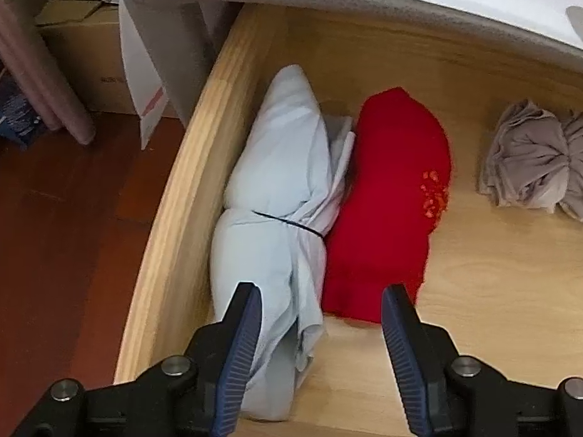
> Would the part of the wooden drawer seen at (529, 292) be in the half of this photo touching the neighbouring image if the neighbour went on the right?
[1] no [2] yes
2
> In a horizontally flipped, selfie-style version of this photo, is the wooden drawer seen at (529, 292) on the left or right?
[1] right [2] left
2
